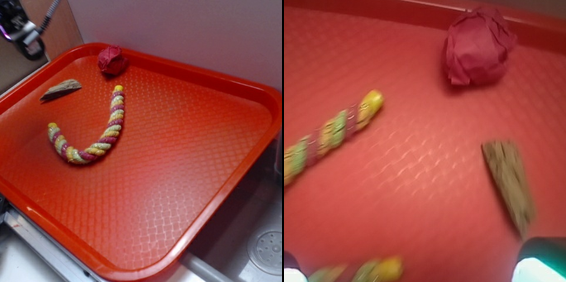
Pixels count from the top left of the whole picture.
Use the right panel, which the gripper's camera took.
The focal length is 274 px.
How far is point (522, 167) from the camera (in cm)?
18.0
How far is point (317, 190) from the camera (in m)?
0.187
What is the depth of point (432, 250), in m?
0.182
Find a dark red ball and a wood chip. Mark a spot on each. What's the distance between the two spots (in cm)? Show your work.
Dark red ball: pixel (480, 46), depth ~ 16.7 cm
Wood chip: pixel (510, 184), depth ~ 17.6 cm
Difference across the image ~ 8.9 cm
Depth difference = 17.6 - 16.7 = 0.9 cm
Distance = sqrt(difference across the image**2 + depth difference**2) = sqrt(8.9**2 + 0.9**2) = 8.9 cm
